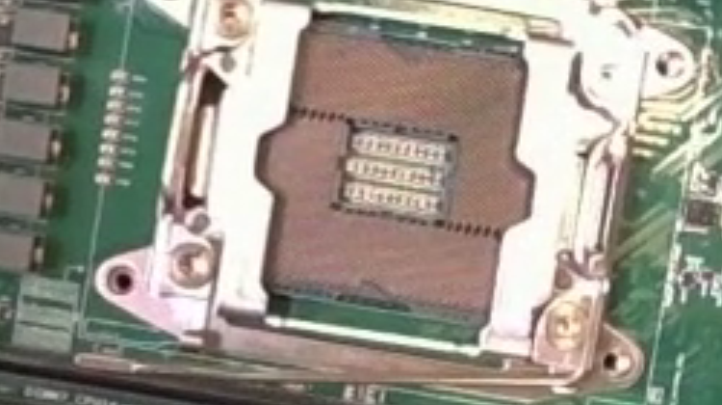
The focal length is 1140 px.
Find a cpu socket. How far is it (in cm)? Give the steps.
Position in the image: (402, 140)
Edges: (172, 140), (616, 215)
Size in the image = sqrt((616 - 172)^2 + (215 - 140)^2) = 450 px
Actual size ≈ 8.3 cm
Distance = focal length * actual size / size in the image = 1140 * 8.3 / 450 = 21.0 cm
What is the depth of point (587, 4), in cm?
21.0
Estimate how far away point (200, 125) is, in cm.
21.4
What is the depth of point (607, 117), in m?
0.210
